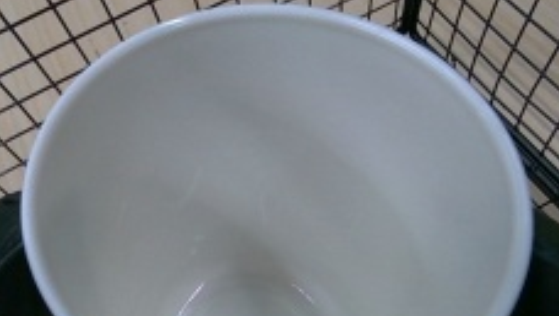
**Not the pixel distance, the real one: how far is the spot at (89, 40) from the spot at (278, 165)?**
7.4 inches.

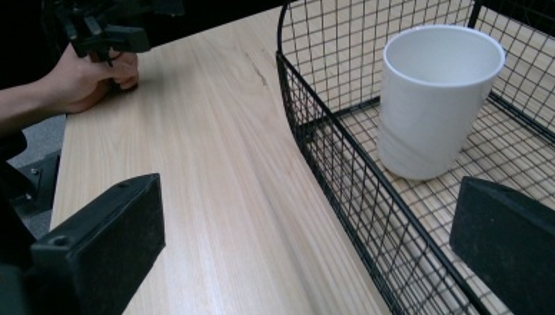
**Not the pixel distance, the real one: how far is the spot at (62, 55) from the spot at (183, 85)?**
6.4 inches.

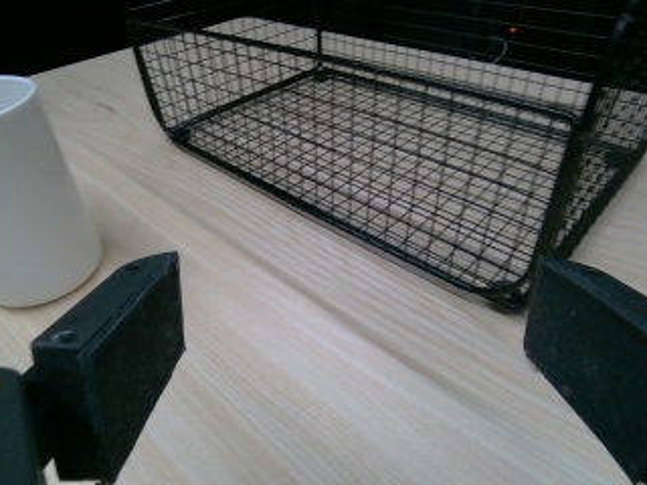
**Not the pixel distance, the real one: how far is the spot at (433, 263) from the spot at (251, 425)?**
5.0 inches.

